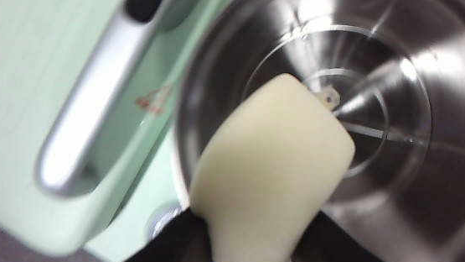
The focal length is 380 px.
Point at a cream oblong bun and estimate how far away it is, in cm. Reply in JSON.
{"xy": [277, 159], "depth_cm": 10.1}
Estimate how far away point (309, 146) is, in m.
0.103
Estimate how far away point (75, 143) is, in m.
0.190
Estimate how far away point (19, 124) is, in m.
0.230
